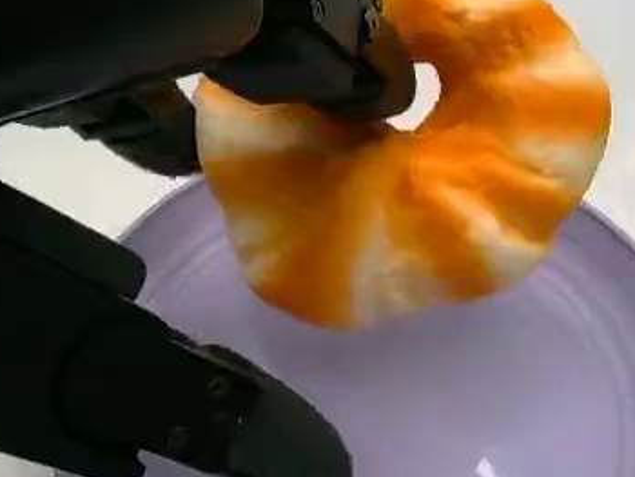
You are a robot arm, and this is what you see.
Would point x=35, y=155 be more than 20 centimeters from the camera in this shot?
Yes

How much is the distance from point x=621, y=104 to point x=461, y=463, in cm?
Approximately 21.5 centimeters.

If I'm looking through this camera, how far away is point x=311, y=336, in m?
Maybe 0.259 meters.

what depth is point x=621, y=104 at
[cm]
I'd estimate 35.5 centimeters.

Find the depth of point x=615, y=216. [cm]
It's roughly 30.5 centimeters from the lens.

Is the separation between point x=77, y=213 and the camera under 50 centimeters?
Yes

